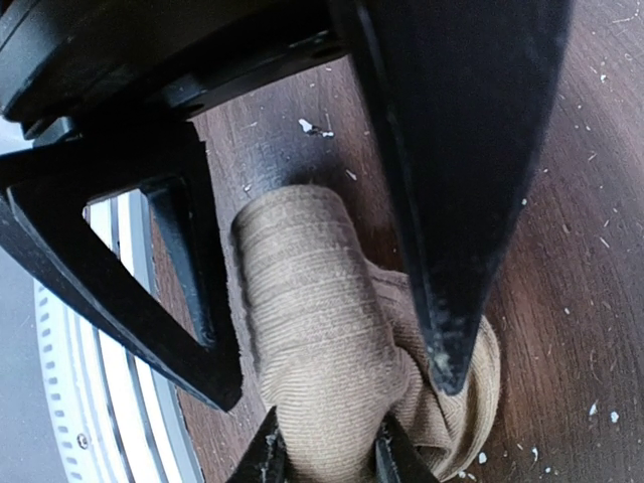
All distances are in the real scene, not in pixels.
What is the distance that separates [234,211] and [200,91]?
0.075 metres

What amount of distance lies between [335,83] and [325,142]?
2.8 centimetres

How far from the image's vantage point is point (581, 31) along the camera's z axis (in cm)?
10.0

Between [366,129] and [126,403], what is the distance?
0.174 metres

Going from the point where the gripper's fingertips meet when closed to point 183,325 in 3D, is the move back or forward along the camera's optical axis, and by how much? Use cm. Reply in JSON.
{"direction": "forward", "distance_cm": 4.5}

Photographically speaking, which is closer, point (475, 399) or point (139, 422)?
point (475, 399)

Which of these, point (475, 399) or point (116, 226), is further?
point (116, 226)

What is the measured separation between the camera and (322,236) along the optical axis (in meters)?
0.078

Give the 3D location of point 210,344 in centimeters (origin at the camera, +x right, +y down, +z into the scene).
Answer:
(-2.9, 2.7, 8.1)

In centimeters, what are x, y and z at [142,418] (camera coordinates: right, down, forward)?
(-9.2, 8.9, 13.7)

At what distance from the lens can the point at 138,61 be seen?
0.040 meters

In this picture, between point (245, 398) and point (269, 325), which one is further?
point (245, 398)

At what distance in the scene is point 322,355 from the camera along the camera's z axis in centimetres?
6.8

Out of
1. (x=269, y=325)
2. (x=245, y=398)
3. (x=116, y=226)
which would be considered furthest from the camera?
(x=116, y=226)

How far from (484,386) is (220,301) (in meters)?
0.080

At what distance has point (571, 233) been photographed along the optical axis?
0.093 meters

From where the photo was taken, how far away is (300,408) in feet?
0.219

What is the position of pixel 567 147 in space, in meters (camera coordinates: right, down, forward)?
(0.085, -0.032, 0.097)

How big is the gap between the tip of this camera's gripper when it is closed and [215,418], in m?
0.060

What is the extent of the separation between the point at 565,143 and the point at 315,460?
12.4cm

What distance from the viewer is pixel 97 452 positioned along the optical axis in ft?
0.466

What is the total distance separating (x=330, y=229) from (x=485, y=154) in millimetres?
52

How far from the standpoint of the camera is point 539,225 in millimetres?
97

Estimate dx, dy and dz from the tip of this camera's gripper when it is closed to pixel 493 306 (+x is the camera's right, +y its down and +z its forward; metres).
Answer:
(0.051, -0.033, 0.006)

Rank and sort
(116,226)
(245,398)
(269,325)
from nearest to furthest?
1. (269,325)
2. (245,398)
3. (116,226)

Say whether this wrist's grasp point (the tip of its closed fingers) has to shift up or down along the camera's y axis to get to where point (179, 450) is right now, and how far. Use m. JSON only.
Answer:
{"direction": "down", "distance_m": 0.043}

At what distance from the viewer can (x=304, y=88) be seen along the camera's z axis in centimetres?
13.8
